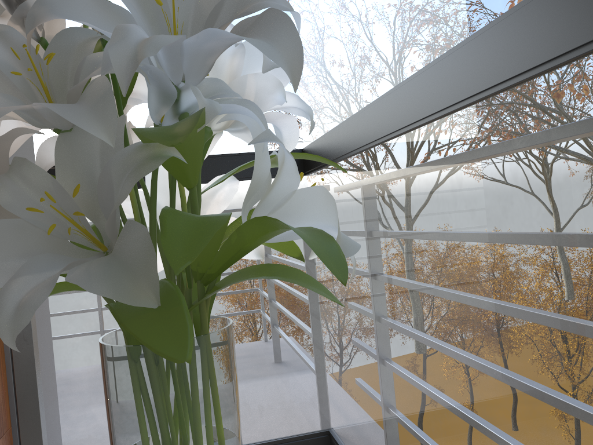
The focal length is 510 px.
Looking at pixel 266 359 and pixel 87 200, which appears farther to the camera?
pixel 266 359

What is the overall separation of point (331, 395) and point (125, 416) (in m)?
5.21

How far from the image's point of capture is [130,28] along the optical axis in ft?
1.21

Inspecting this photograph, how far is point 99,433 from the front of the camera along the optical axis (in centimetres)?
554

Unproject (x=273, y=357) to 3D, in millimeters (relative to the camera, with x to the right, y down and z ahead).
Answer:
(-323, 1935, 7081)

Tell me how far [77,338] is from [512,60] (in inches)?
137

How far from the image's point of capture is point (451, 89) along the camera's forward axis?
2.59 feet

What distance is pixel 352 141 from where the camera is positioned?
1.25m

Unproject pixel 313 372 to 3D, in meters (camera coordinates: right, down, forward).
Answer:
(0.22, 2.03, 6.72)

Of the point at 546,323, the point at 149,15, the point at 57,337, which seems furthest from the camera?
the point at 57,337

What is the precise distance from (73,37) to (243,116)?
176 mm

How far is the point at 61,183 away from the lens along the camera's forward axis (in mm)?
460

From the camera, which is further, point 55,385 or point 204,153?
point 55,385

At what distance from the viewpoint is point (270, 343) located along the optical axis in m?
7.64

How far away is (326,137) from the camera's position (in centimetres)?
147

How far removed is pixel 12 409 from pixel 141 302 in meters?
1.49

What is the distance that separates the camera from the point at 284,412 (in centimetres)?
640

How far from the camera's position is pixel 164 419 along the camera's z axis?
19.2 inches

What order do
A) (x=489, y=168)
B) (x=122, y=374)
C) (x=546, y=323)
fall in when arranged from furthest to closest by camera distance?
(x=546, y=323) → (x=489, y=168) → (x=122, y=374)

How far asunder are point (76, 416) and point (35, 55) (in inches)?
242

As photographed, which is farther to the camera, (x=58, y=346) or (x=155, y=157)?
(x=58, y=346)

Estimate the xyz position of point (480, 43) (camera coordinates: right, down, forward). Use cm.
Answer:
(25, -24, 71)

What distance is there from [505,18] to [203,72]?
421 millimetres
